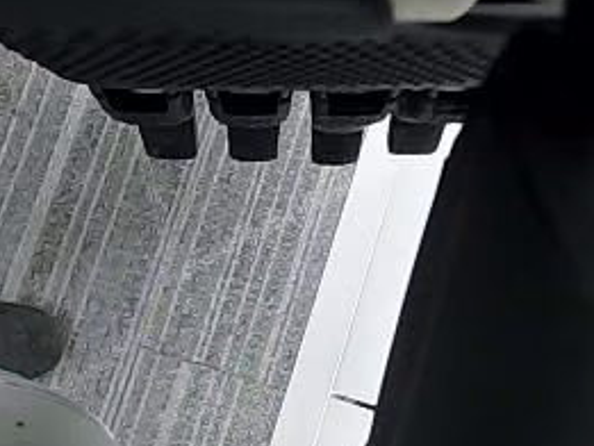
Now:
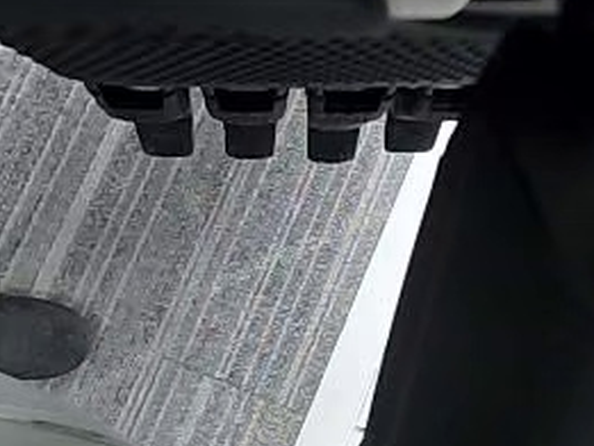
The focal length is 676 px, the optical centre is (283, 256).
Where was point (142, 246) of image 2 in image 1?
[108, 240]
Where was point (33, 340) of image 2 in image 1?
[8, 342]
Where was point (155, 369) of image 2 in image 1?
[133, 359]
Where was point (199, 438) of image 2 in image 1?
[182, 422]
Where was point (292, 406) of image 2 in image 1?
[271, 382]
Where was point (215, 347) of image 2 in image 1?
[190, 332]
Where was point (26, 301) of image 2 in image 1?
out of view
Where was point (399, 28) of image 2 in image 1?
on the gripper
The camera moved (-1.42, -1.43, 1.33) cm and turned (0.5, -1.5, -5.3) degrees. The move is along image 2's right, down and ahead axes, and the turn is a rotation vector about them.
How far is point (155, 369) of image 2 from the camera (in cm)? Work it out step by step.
Same point in image 1: (133, 359)
Lens distortion: small
Corrected for the turn = (133, 359) rotated by (-0.5, 1.5, 5.3) degrees = (142, 351)
Disparity in y = 351 - 369 = -18 px
Pixels from centre = 351 - 256 = 95 px
Depth = (focal length · move down - pixels from centre · move ahead) / disparity = (676 · (-1.43) - 95 · 1.33) / (-18) = (-966.68 - 126.35) / (-18) = -1093.03 / (-18) = 60.7 cm
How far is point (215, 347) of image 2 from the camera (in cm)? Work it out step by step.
Same point in image 1: (190, 332)
Lens distortion: small
Corrected for the turn = (190, 332) rotated by (-0.5, 1.5, 5.3) degrees = (201, 330)
Disparity in y = 330 - 347 = -17 px
Pixels from centre = 330 - 256 = 74 px
Depth = (focal length · move down - pixels from centre · move ahead) / disparity = (676 · (-1.43) - 74 · 1.33) / (-17) = (-966.68 - 98.42) / (-17) = -1065.1 / (-17) = 62.7 cm
